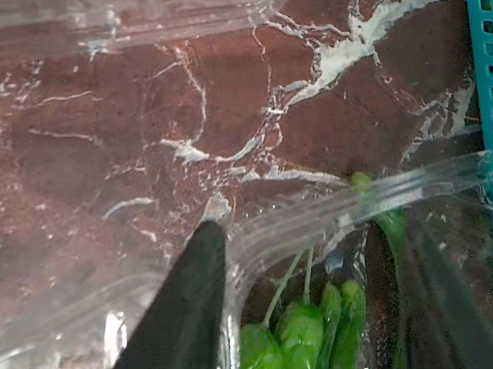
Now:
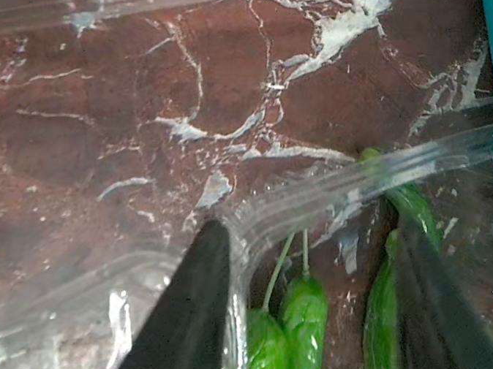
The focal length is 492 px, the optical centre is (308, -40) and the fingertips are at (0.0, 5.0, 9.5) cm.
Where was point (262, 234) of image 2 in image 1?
[256, 257]
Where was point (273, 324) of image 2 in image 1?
[272, 339]
